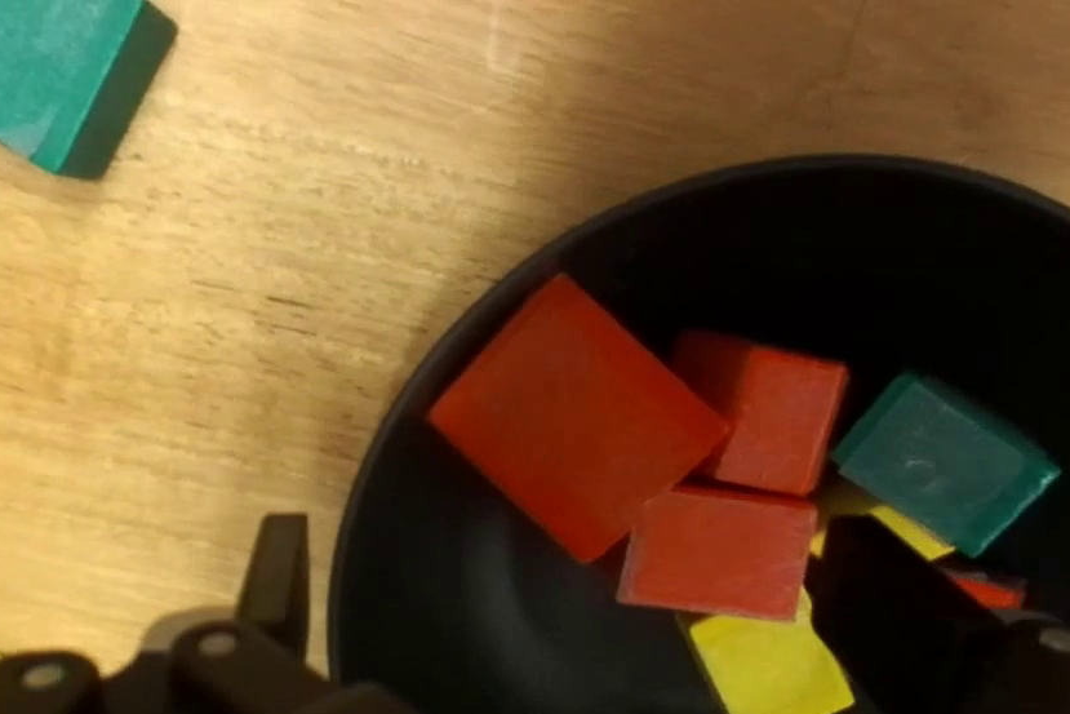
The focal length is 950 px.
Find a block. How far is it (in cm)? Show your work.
Location: (718, 554)
Edge pixels: (710, 614), (726, 488)
Size in pixels = sqrt((726 - 710)^2 + (614 - 488)^2) = 127 px
Actual size ≈ 2.7 cm
Distance from the camera = focal length * actual size / size in pixels = 950 * 2.7 / 127 = 20.2 cm
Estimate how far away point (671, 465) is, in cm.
18.8
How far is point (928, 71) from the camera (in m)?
0.211
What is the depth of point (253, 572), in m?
0.134
